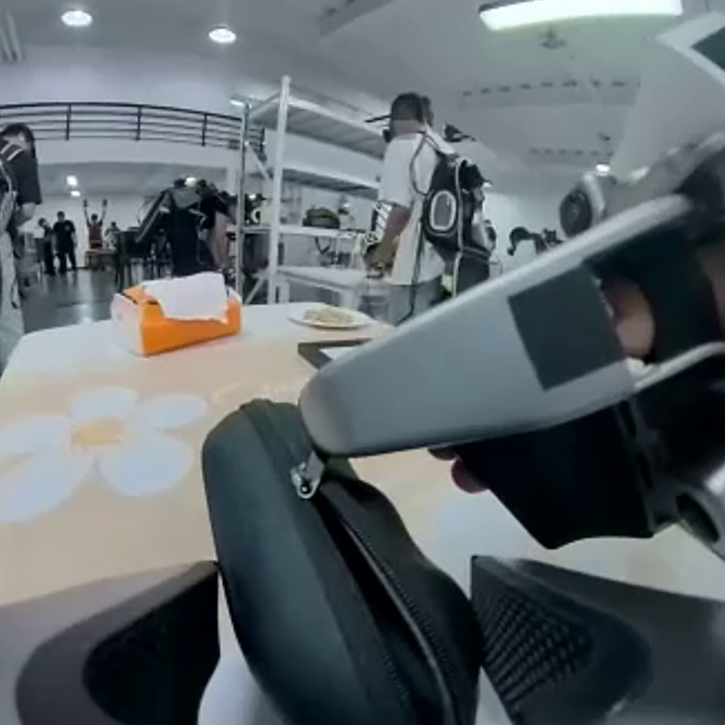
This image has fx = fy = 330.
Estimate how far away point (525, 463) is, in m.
0.093
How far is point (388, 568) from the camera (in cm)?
8.7
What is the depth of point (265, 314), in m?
0.604
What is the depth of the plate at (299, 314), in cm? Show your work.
True size ≈ 14.5 cm
Edges: (290, 312), (367, 323)
Size in pixels = √((367 − 290)² + (323 − 312)²) = 78 px
Depth = focal length × true size ÷ size in pixels = 330 × 14.5 ÷ 78 = 61.3 cm
